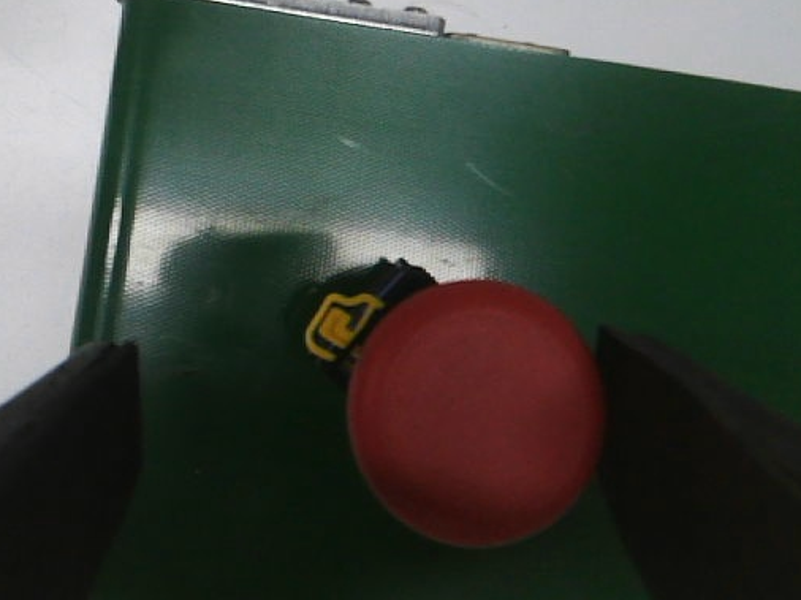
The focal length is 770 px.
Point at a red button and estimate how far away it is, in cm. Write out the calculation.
Position in the image: (477, 415)
Edge pixels: (476, 281), (476, 545)
Size in the image = 545 - 281 = 264 px
True size ~ 3.6 cm
Distance from the camera = focal length * true size / size in the image = 770 * 3.6 / 264 = 10.5 cm
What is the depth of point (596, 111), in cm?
19.6
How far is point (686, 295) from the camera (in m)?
0.195
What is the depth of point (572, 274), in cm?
19.2
